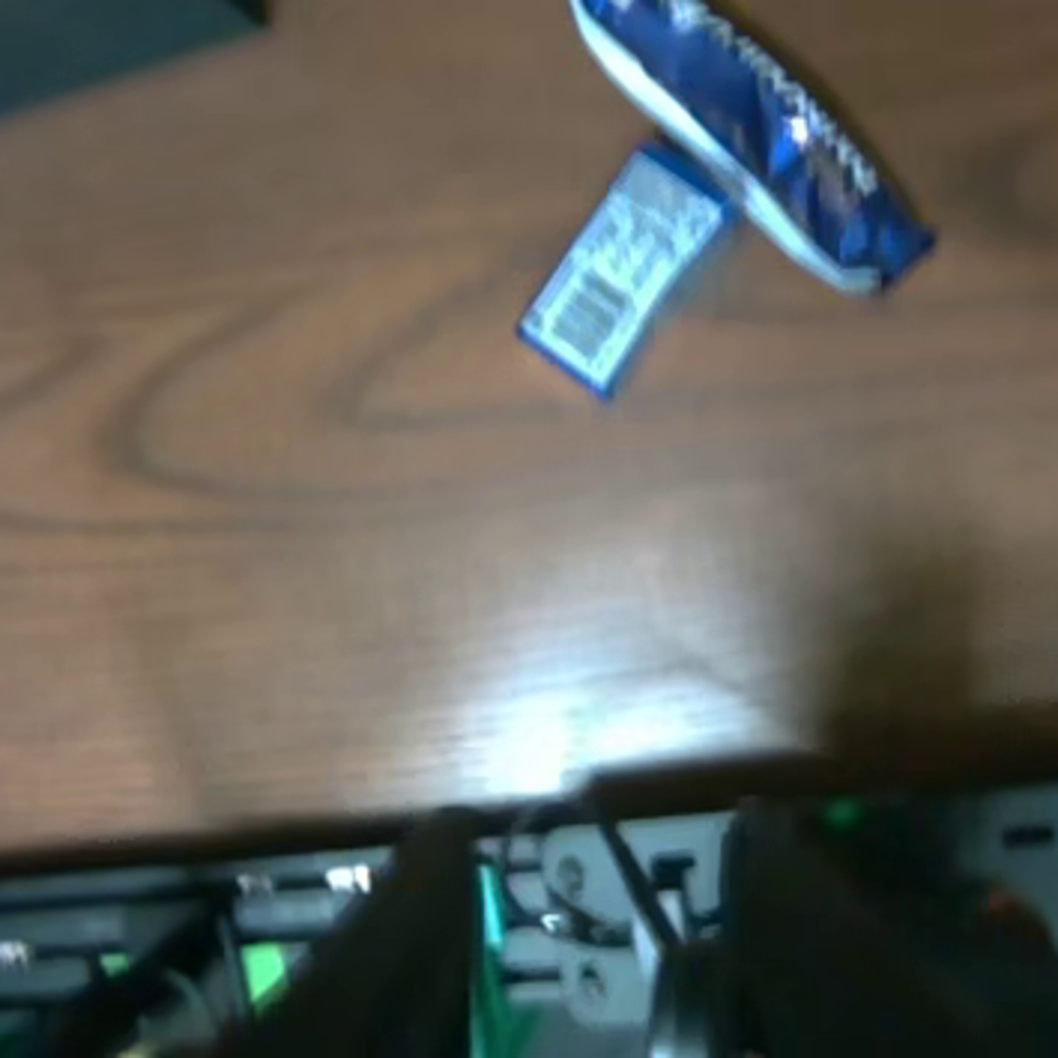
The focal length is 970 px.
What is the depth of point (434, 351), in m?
0.35
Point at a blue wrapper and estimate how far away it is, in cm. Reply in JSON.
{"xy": [697, 73], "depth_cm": 30.4}
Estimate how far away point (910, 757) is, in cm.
32.8
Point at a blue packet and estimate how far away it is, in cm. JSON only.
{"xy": [661, 216], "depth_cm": 30.8}
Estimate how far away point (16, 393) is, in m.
0.39
